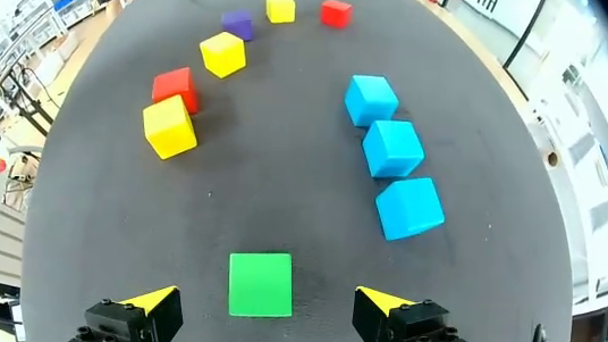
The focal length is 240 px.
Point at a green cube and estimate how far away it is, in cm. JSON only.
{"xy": [260, 276], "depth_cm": 10.8}
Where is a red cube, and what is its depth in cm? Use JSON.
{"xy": [176, 83], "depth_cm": 15.5}
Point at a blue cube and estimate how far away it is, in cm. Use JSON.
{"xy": [408, 206], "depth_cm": 12.1}
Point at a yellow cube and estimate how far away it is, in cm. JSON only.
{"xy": [167, 121], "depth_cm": 14.1}
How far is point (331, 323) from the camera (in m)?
0.13
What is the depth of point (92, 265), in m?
0.14
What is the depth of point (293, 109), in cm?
18.1
